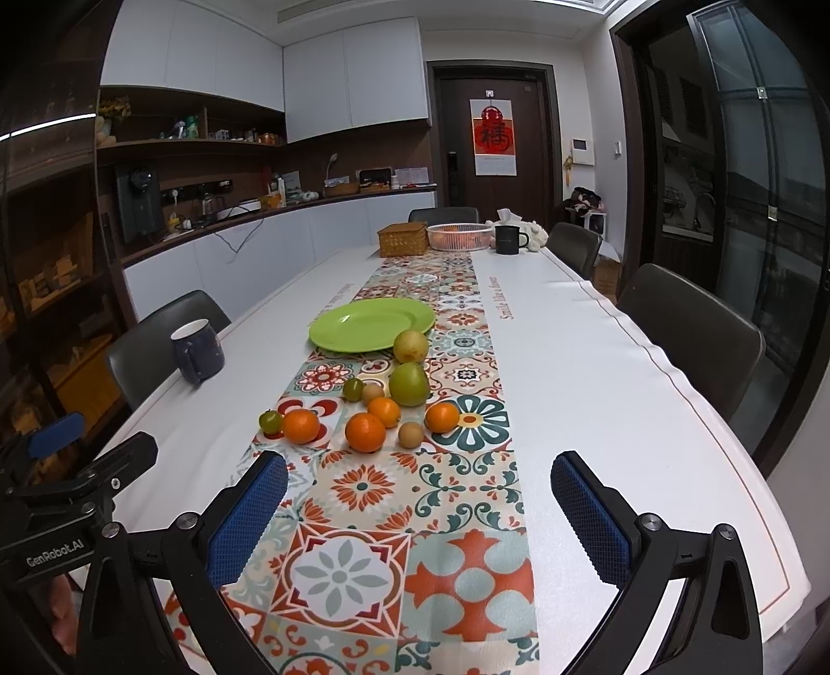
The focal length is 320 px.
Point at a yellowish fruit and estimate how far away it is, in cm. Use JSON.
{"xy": [411, 346], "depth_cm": 42.7}
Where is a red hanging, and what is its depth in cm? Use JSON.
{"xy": [490, 135], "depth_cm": 204.7}
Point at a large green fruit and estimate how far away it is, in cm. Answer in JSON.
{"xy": [409, 383], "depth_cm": 34.9}
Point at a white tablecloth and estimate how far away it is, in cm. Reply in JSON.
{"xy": [597, 364], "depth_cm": 41.5}
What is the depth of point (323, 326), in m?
0.56
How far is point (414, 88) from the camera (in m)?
1.54
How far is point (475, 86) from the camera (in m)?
1.84
